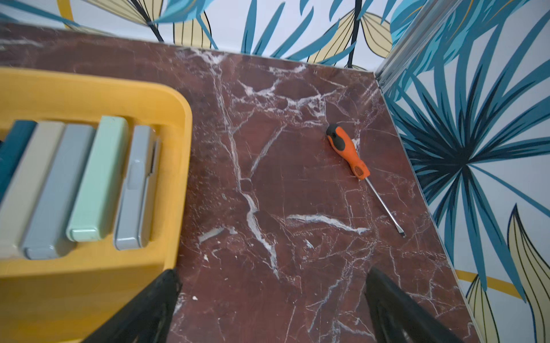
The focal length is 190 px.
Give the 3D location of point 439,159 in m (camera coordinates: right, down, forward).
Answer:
(0.333, -0.017, 0.380)

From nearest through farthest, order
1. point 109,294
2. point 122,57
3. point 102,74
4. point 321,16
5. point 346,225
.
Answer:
point 109,294
point 346,225
point 102,74
point 122,57
point 321,16

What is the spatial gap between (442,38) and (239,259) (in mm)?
534

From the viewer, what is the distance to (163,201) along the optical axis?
0.845ft

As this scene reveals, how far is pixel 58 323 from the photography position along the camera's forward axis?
18.6 centimetres

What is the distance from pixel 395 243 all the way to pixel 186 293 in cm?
30.1

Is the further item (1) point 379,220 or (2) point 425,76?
(2) point 425,76

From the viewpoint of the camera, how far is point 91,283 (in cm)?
20.9

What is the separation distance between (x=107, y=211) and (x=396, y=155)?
460mm

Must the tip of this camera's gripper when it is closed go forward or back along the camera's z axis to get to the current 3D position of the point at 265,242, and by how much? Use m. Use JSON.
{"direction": "forward", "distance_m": 0.167}

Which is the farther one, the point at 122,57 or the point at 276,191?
the point at 122,57

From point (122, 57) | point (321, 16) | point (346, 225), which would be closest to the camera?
point (346, 225)

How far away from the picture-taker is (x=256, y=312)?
0.228 m

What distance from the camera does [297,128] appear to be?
1.164 feet

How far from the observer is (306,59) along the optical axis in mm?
462

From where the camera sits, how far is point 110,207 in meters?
0.224

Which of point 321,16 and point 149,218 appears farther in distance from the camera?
point 321,16

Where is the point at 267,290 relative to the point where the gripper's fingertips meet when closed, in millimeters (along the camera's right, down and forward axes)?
(-3, 91, 144)

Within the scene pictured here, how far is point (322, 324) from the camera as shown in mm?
235

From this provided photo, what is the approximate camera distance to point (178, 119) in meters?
0.276

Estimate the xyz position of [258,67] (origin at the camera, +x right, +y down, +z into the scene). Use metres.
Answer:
(-0.025, -0.196, 0.401)

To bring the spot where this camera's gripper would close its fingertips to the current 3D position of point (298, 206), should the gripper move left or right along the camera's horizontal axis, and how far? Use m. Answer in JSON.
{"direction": "right", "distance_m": 0.041}

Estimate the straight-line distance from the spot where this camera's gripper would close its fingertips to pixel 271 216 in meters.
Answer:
0.184

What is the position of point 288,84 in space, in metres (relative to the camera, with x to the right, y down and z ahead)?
(0.037, -0.161, 0.397)

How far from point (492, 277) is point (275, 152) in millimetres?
382

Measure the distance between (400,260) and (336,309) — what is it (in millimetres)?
125

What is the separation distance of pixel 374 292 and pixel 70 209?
0.289 m
